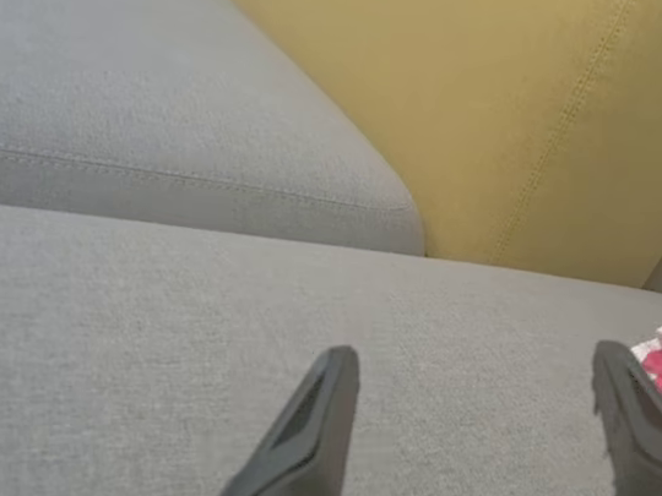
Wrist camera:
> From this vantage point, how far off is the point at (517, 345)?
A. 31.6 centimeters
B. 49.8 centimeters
A
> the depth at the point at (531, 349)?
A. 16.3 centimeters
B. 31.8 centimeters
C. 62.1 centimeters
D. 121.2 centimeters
B
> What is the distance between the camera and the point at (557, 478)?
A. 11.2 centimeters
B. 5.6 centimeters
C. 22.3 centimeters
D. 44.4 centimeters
C
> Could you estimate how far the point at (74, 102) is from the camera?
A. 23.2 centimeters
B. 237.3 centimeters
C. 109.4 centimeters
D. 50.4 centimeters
D
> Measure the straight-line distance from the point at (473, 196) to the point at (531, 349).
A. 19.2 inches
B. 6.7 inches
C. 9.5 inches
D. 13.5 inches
D
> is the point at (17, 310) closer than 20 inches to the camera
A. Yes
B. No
A
